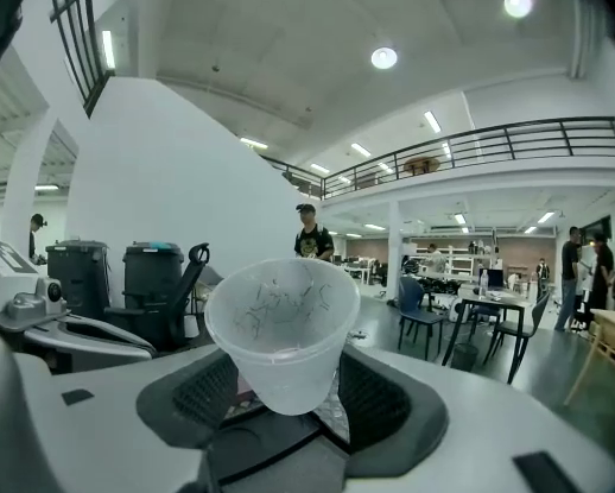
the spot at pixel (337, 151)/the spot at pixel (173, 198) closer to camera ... spot at pixel (173, 198)
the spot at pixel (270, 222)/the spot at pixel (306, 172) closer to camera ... spot at pixel (270, 222)
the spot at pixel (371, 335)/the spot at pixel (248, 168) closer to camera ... spot at pixel (371, 335)
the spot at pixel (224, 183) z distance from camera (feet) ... 8
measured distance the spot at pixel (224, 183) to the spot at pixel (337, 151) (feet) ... 20
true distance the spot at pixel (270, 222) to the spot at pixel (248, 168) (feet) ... 3
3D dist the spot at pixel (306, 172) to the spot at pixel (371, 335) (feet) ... 16
